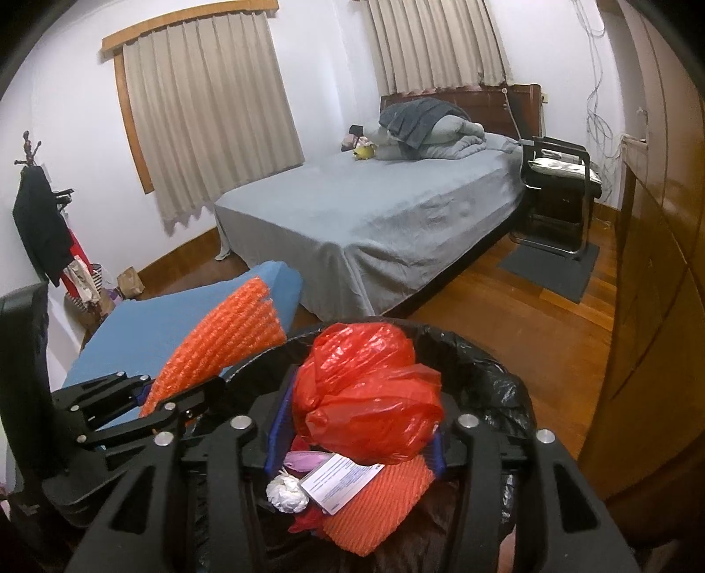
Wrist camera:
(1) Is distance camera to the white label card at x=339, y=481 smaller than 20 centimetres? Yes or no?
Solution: No.
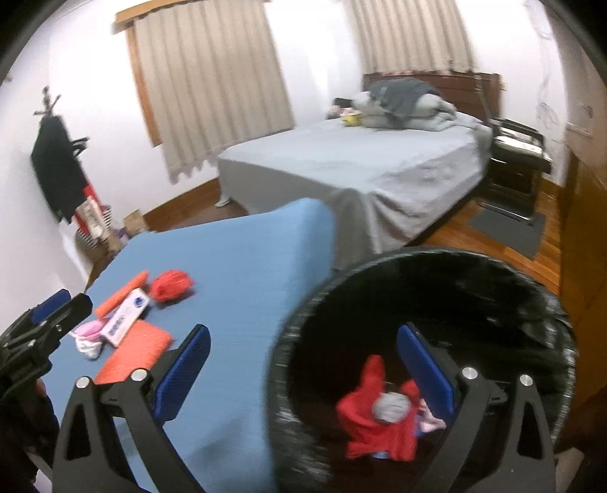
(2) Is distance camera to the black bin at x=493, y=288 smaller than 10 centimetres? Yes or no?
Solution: No.
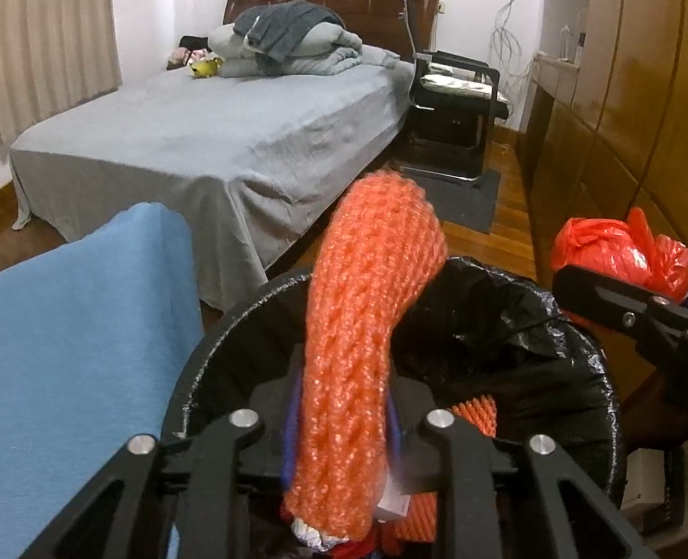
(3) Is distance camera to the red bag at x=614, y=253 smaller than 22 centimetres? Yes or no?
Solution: Yes.
